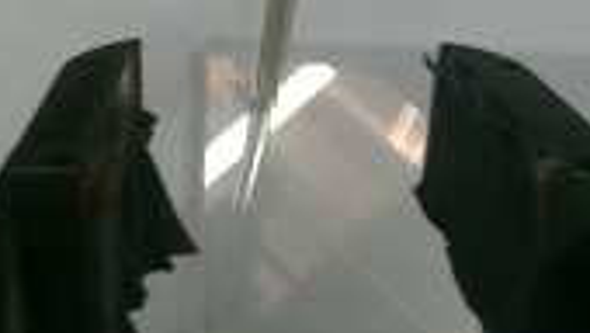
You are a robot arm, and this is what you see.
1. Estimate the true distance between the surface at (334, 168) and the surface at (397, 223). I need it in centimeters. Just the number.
1.9
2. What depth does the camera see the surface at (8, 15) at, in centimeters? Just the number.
18.9
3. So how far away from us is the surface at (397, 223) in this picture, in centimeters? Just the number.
17.6
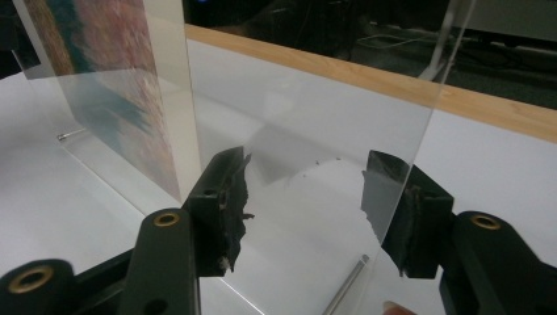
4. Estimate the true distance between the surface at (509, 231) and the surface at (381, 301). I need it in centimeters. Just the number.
12.7
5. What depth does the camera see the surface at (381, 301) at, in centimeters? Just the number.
17.4
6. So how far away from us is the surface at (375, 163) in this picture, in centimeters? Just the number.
7.5
